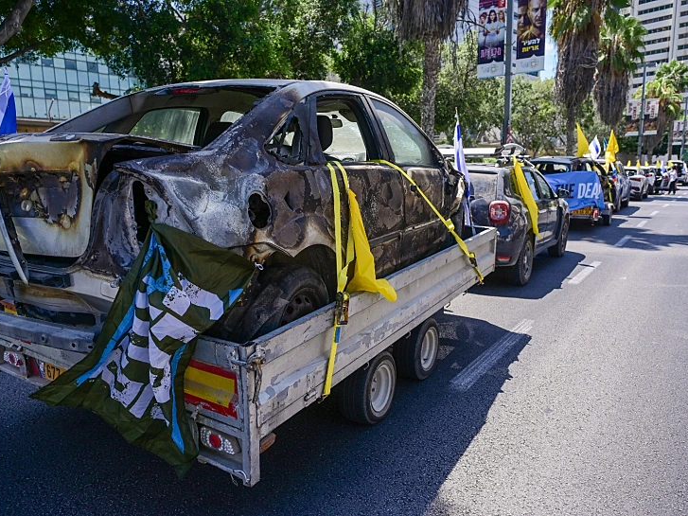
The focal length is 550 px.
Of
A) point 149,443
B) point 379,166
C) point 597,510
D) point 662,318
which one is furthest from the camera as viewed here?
point 662,318

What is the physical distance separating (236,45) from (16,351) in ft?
34.2

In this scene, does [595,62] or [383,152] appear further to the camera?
[595,62]

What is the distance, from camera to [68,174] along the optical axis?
2750 mm

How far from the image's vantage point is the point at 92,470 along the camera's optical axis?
3274mm

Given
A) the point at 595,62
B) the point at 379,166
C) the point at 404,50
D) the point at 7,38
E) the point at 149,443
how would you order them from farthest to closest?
1. the point at 595,62
2. the point at 404,50
3. the point at 7,38
4. the point at 379,166
5. the point at 149,443

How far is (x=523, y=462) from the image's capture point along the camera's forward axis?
349cm

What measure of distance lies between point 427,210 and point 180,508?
2.96 m

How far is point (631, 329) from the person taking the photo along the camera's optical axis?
6.31 m

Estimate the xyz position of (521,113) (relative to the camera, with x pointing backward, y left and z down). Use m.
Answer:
(-37.67, -12.05, -9.82)

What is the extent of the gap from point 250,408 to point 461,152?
17.0 ft

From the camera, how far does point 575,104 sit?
2395cm

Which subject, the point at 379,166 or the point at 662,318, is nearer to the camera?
the point at 379,166

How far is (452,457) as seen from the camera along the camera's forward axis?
3523 mm

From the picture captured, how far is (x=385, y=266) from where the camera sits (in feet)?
13.4

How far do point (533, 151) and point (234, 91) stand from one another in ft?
137

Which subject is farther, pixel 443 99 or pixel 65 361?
pixel 443 99

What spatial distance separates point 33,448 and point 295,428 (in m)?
1.71

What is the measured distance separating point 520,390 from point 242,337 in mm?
2752

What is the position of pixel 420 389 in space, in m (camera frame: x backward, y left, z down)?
(-4.54, -0.63, 1.08)

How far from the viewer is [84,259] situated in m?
2.81

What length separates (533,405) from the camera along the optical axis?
433cm

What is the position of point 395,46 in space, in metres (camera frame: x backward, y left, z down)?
(-17.46, -1.61, -6.68)
